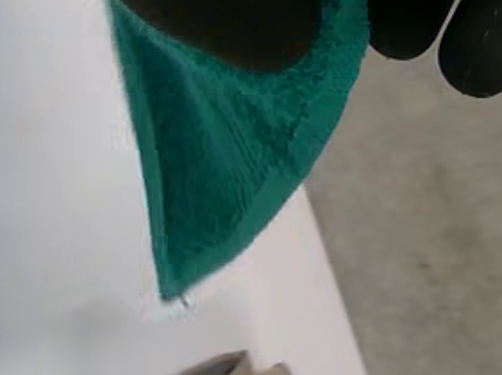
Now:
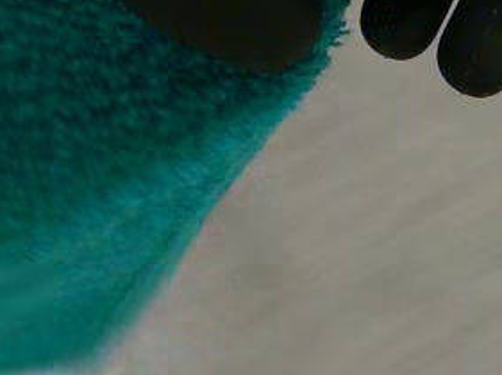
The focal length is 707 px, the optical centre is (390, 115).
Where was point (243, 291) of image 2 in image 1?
[442, 250]
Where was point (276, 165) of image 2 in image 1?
[475, 157]
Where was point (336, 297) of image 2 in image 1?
out of view
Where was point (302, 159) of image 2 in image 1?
[496, 156]
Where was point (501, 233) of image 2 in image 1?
out of view
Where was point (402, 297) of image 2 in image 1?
out of view
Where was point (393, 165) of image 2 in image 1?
out of view
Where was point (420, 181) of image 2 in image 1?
out of view
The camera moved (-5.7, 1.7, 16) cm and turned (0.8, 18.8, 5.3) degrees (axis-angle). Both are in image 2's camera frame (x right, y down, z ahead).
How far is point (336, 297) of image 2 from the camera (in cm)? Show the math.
Same point in image 1: out of view, so can't triangulate
Depth ≈ 56.9 cm
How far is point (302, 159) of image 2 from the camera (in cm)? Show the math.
Same point in image 1: (496, 156)
Lens distortion: small
Corrected for the turn = (496, 156) rotated by (-0.8, -18.8, -5.3) degrees = (266, 167)
Parallax in x = 266 − 302 = -36 px
Pixels from centre = 266 − 390 = -124 px
Depth = (focal length × move right − pixels from centre × move ahead) ÷ parallax = (707 × (-5.7) − (-124) × 16) ÷ (-36) = (-4029.9 − (-1984)) ÷ (-36) = -2045.9 ÷ (-36) = 56.8 cm
